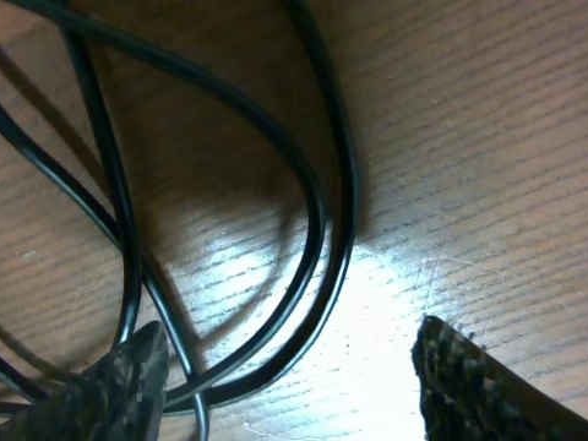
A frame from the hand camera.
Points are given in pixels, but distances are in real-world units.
* **point-to-point distance point (491, 66)–point (275, 337):** 10.1 cm
* **point-to-point distance point (314, 252)–point (158, 324):** 4.7 cm
* **point-to-point distance point (548, 277)–point (227, 332):** 10.3 cm
* **point (548, 277) distance from lens:** 12.6 cm
* **lens-to-point (227, 332) distance:** 12.7 cm
* **point (158, 324) depth value:** 9.8 cm
* **sensor-to-point (491, 66) distance:** 10.6 cm
